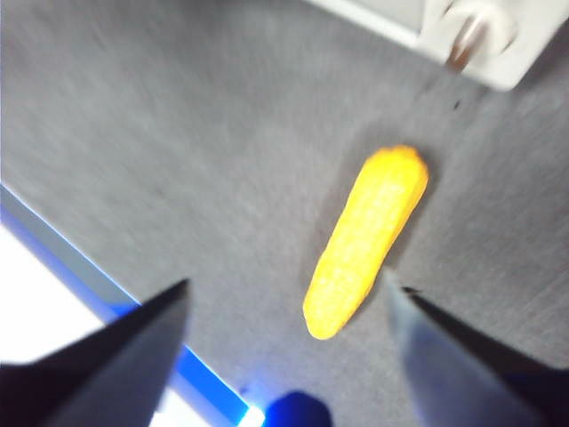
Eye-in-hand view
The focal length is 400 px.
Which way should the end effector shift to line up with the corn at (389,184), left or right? Right.
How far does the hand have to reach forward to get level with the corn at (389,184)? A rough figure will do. Approx. 12 centimeters.
